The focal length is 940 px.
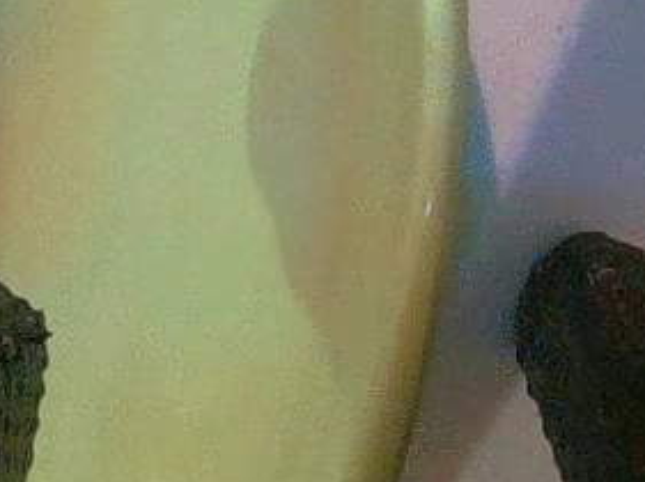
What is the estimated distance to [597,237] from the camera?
0.10 m

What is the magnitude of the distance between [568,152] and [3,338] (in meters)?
0.06

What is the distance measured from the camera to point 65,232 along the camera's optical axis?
0.653 feet

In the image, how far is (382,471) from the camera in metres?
0.09

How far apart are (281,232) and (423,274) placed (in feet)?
0.15

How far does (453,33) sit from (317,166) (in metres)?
0.04

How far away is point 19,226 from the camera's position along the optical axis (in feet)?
0.73

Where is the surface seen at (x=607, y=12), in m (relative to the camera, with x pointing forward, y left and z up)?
(0.103, -0.030, 0.024)

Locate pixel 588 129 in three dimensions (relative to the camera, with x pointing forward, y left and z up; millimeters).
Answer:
(106, -29, 12)

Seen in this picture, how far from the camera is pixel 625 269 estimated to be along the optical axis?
0.09 meters

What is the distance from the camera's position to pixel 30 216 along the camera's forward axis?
218 mm

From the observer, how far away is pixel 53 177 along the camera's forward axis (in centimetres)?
20.8

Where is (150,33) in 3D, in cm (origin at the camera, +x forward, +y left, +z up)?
(17.4, 3.3, 3.9)

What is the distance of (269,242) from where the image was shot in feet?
0.42

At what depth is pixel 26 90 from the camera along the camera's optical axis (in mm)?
227

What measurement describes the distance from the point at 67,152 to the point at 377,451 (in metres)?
0.14
